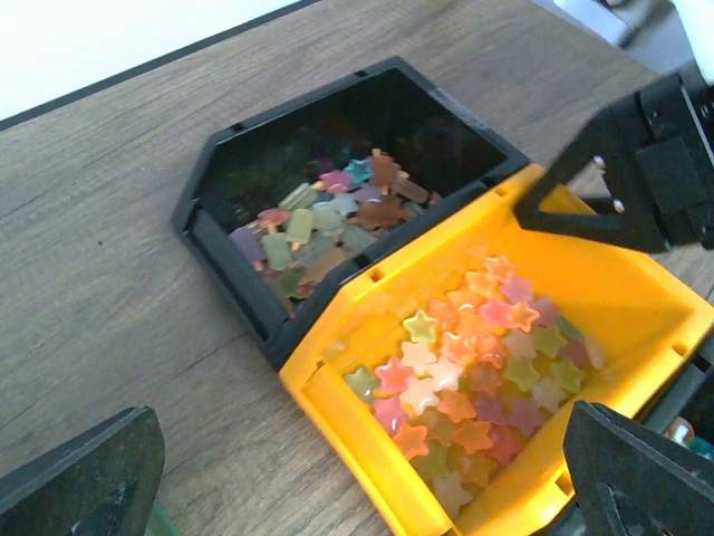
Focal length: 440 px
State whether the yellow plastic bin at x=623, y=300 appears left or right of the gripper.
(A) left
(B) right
B
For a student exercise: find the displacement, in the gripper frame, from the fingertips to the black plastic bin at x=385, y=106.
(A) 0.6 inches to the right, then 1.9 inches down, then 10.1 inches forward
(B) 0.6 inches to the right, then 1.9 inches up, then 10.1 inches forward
B
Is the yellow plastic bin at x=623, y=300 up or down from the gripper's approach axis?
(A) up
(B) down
B
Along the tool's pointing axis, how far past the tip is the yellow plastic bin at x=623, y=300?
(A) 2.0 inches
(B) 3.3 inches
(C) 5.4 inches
C
